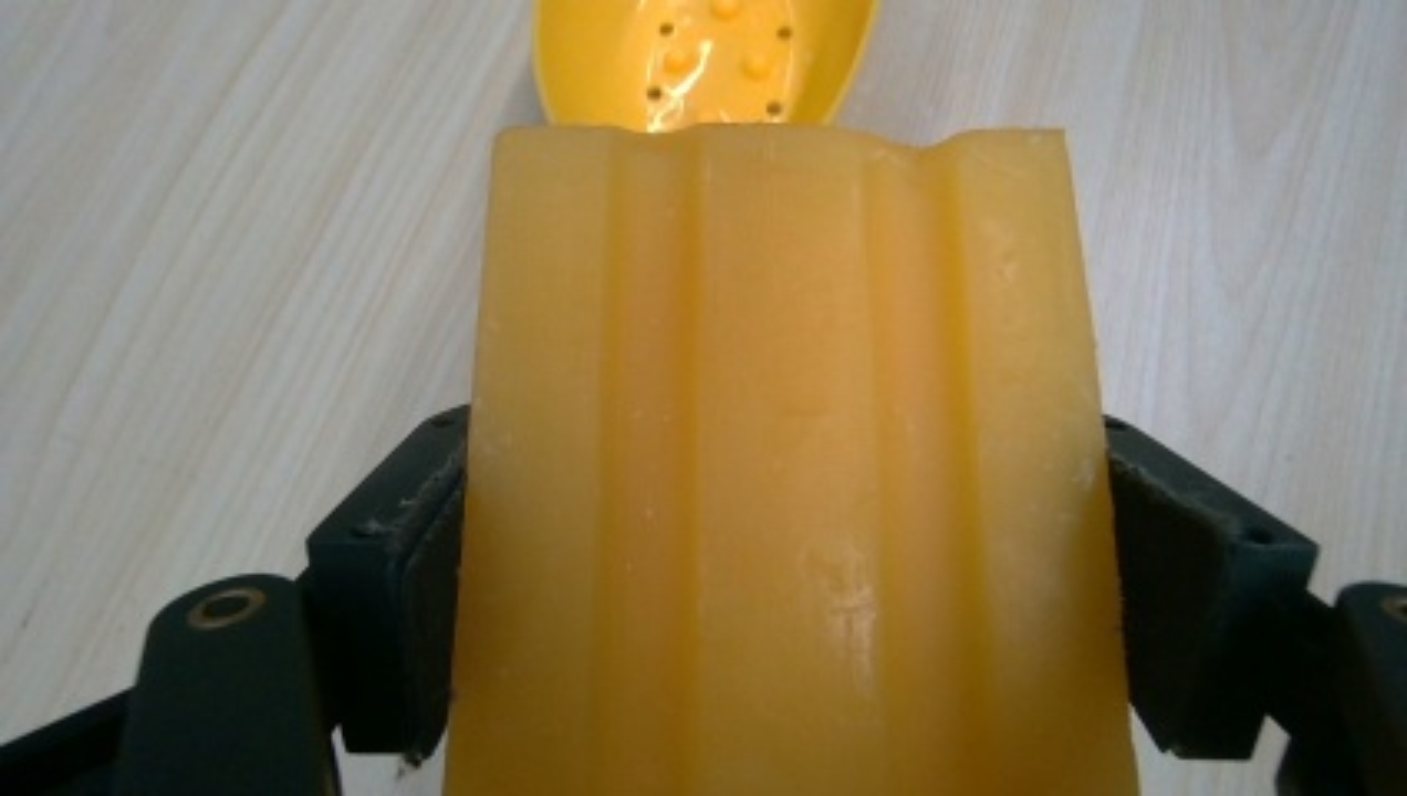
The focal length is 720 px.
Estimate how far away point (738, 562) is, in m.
0.073
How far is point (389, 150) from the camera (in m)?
0.219
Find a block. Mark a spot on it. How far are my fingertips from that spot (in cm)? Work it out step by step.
Where the fingertips would meet: at (765, 446), depth: about 11.4 cm
Block: at (781, 462), depth: about 7.4 cm
Ahead = object depth - fingertip depth = 7.4 - 11.4 = -4.0 cm
Right of the fingertips: about -0.2 cm
Down from the fingertips: about -0.1 cm
Total distance = sqrt(ahead^2 + right^2 + down^2) = sqrt((-4.0)^2 + (-0.2)^2 + (-0.1)^2) = 4.0 cm
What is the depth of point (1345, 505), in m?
0.175
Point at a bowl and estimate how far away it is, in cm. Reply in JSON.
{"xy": [705, 58], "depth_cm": 19.9}
